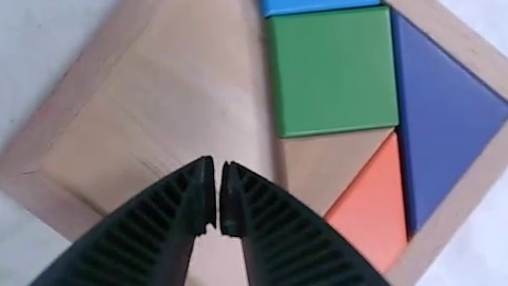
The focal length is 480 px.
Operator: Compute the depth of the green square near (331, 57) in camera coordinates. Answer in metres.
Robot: approximately 0.139 metres
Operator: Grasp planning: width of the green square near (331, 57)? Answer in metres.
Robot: approximately 0.035 metres
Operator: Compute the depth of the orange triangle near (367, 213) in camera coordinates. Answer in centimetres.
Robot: approximately 14.1 centimetres
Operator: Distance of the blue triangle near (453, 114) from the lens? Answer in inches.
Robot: approximately 5.6 inches
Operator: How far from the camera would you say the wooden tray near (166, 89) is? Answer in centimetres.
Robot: approximately 14.4 centimetres
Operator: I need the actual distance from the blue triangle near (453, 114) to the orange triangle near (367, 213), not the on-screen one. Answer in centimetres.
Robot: approximately 3.8 centimetres
